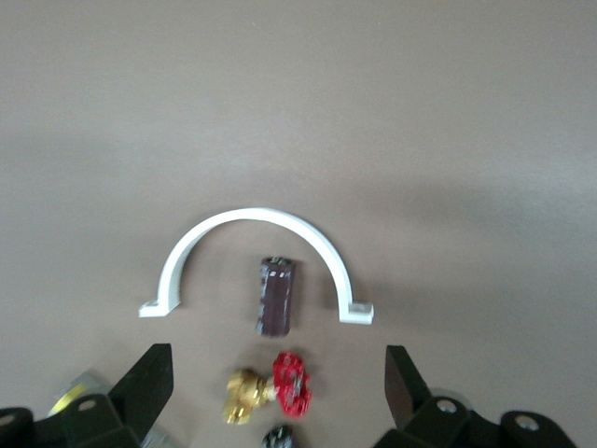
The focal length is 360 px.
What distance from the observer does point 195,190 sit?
1.033 ft

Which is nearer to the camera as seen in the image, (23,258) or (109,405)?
(109,405)

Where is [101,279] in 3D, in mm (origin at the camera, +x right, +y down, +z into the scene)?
(-189, 49, 339)

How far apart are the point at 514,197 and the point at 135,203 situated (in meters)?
0.319

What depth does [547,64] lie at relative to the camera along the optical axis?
26.6cm

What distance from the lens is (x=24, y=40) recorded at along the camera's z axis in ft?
1.031

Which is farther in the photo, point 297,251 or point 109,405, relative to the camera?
point 297,251

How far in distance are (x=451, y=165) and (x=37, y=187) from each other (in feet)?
1.206

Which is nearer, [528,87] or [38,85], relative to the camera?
[528,87]

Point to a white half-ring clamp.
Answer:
(255,215)

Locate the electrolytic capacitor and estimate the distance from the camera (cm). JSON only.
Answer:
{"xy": [276, 297], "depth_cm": 29.3}

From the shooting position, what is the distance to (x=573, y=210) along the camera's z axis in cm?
27.8

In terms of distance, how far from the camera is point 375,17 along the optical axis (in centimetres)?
27.6

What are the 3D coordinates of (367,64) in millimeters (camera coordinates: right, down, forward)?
(52, -128, 282)

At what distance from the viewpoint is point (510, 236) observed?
28.6 centimetres

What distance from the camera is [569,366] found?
29.5cm

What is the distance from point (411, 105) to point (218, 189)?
172 millimetres

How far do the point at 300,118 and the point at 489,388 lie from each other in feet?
0.915

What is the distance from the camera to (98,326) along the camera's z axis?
347 millimetres
